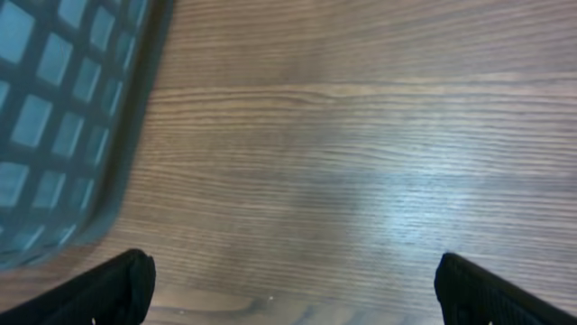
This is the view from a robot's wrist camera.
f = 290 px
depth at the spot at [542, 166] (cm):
18.8
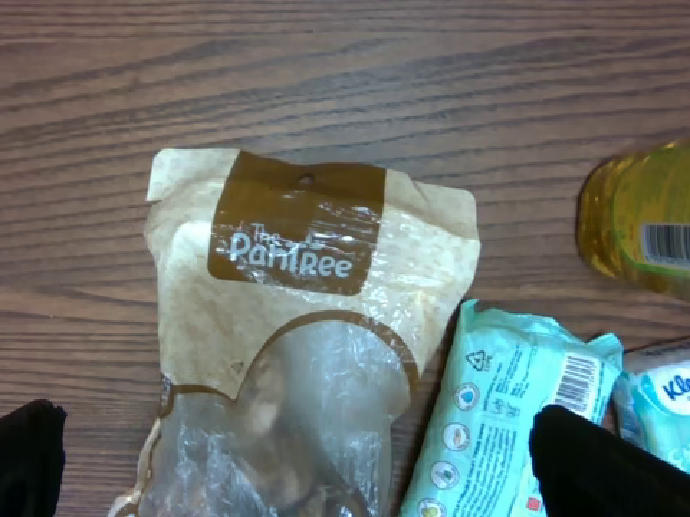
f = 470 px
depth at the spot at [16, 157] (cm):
21.5
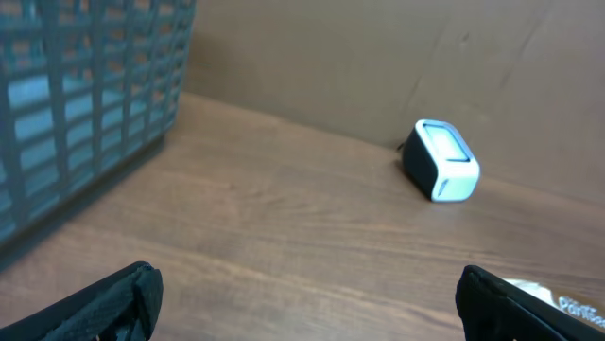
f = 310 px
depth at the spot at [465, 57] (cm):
53.5
